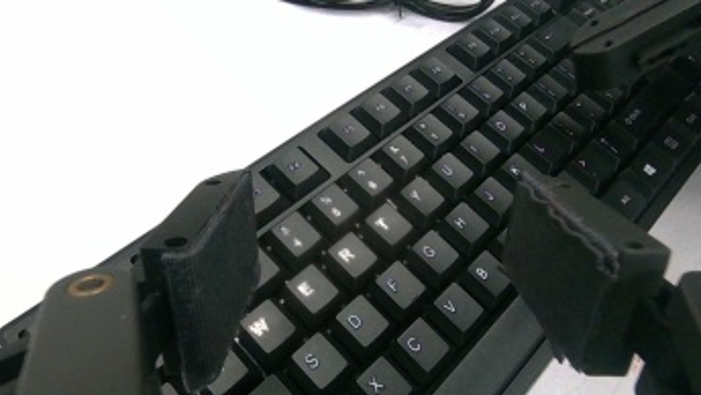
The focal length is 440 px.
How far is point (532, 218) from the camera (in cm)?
9.9
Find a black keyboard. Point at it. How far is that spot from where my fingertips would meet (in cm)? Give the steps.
Where the fingertips would meet: at (372, 225), depth ≈ 10.8 cm
Black keyboard: at (390, 357), depth ≈ 14.4 cm
Ahead = object depth − fingertip depth = 14.4 − 10.8 = 3.6 cm
Right of the fingertips ≈ 0.7 cm
Down from the fingertips ≈ 4.1 cm
Straight-line distance = √(ahead² + right² + down²) = √(3.6² + 0.7² + 4.1²) = 5.5 cm
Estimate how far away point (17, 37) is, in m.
0.208
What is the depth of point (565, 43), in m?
0.223
